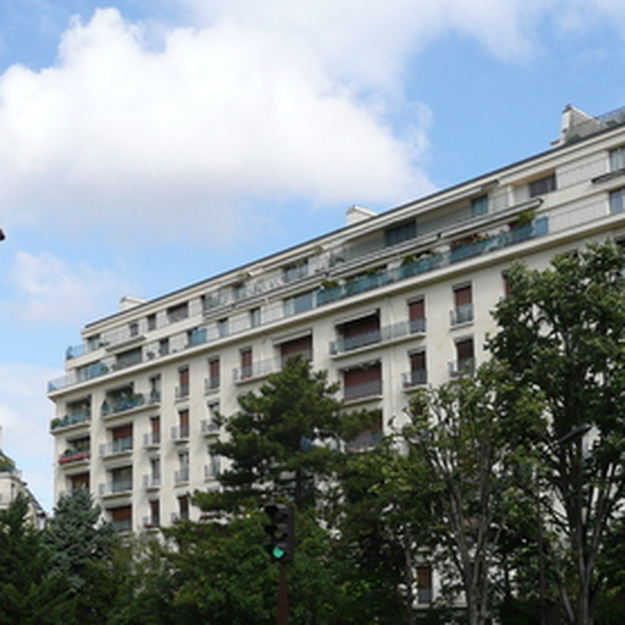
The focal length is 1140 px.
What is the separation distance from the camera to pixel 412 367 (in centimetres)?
5467

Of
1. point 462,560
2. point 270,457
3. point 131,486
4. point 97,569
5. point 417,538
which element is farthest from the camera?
point 131,486

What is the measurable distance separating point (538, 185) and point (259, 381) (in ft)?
59.1

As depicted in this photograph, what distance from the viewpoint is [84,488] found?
6302 centimetres

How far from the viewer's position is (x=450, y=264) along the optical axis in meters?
53.4

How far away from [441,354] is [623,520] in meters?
19.9

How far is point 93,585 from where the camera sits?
5759 centimetres

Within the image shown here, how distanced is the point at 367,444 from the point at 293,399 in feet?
25.2

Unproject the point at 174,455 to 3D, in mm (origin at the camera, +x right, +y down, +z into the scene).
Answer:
(-8084, 8318, 66202)

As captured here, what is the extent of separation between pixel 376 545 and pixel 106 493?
1253 inches

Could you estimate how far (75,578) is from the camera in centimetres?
5941

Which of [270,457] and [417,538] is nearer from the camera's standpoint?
[417,538]

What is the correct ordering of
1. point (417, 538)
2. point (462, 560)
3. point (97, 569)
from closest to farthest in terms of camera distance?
point (462, 560)
point (417, 538)
point (97, 569)

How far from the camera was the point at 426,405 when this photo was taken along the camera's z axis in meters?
32.9

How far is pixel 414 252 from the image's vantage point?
2195 inches

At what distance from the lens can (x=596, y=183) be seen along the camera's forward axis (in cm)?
4932

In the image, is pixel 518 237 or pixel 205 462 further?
pixel 205 462

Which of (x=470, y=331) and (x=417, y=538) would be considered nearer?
(x=417, y=538)

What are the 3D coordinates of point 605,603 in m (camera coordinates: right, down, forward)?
(10.96, 10.82, 41.61)

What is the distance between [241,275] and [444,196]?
52.5ft

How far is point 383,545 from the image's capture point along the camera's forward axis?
41557mm

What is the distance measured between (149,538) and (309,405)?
8.70m

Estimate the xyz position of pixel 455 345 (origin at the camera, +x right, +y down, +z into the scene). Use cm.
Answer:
(661, 152, 5297)
